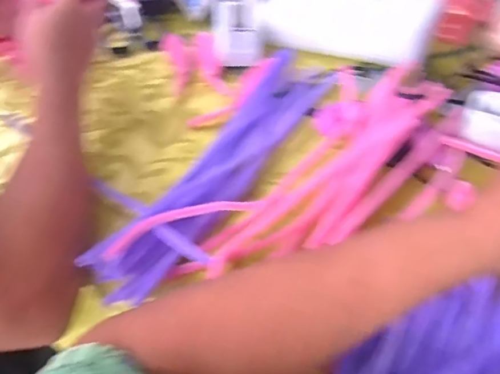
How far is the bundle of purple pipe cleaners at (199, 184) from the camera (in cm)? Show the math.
Edges: (330, 73), (107, 303)
Actual size ≈ 27.8 cm
Size in pixels = √((330 − 107)² + (303 − 73)²) = 320 px
Focal length ≈ 420 px
Depth = focal length × actual size / size in pixels = 420 × 27.8 / 320 = 36.5 cm
